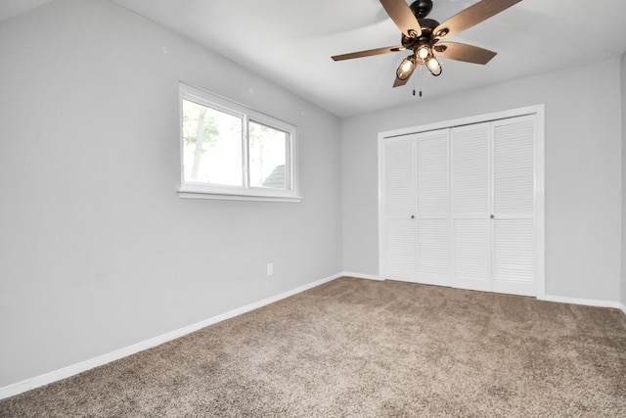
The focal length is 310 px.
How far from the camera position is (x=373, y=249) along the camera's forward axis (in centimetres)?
434

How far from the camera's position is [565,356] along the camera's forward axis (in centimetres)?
195

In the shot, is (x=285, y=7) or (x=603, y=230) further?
(x=603, y=230)

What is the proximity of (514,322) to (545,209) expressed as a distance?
1.36 metres

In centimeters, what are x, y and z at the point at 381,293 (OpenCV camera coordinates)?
(80, 98, 356)

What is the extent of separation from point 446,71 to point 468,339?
2.53m

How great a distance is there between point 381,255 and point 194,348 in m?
2.79

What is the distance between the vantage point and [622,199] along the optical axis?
112 inches

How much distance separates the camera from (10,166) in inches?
63.5

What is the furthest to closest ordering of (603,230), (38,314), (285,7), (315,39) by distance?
(603,230) > (315,39) > (285,7) > (38,314)

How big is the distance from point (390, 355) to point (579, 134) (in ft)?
9.62

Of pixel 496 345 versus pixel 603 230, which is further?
pixel 603 230

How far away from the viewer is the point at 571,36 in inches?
98.9

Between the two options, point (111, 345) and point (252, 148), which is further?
point (252, 148)

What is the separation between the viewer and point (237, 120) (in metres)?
3.00

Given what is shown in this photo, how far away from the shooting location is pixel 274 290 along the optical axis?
3314mm

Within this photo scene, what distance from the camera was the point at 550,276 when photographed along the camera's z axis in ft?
10.5

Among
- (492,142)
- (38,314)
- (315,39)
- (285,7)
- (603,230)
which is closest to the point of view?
(38,314)

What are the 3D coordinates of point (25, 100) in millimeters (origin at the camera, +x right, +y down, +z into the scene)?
(-1565, -592, 1667)

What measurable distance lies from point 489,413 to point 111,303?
223 centimetres

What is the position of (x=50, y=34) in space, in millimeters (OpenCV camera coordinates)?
(-1507, -999, 1755)

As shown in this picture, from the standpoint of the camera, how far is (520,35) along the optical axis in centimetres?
248

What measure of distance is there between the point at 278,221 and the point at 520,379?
2421 mm
